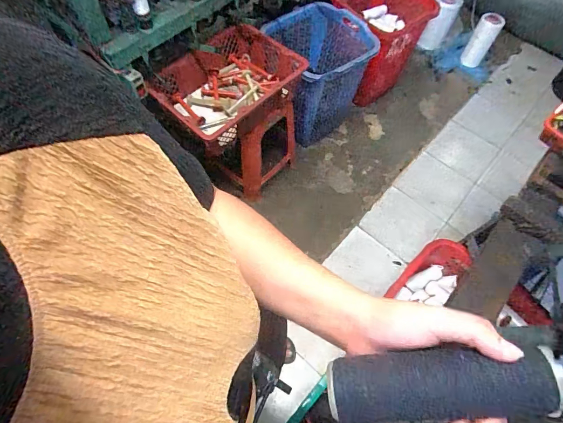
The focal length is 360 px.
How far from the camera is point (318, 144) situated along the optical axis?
1.750 meters

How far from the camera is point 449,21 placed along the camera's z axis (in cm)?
200.6

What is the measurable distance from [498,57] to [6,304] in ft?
8.232

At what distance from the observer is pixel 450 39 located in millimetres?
2066

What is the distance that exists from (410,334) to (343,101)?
1594 millimetres

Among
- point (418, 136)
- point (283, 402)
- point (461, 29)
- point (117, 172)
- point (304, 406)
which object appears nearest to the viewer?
point (117, 172)

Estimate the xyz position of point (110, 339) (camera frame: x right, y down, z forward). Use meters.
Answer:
(-0.101, 0.075, 0.211)

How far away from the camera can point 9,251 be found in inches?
6.91

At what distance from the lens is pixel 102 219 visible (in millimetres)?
213

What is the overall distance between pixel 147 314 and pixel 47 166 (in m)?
0.104

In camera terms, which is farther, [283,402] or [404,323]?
[283,402]

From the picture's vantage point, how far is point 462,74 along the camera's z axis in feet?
6.748

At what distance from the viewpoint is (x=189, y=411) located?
247 mm

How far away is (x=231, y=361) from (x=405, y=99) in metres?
1.896

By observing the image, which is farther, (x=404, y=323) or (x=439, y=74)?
(x=439, y=74)

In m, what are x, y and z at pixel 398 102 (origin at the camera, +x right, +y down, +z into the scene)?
(0.609, -0.570, 1.863)

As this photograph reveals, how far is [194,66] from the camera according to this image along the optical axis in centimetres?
121.6

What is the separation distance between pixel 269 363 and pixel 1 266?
1.200 ft

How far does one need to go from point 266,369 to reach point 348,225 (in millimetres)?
1165

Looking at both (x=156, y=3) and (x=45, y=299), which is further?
(x=156, y=3)

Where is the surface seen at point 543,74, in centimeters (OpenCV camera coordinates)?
(142.5, -74.7, 194.3)

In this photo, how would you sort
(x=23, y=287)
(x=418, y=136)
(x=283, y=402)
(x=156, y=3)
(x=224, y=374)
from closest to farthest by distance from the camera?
(x=23, y=287)
(x=224, y=374)
(x=156, y=3)
(x=283, y=402)
(x=418, y=136)

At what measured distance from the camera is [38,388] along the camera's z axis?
18.0 cm
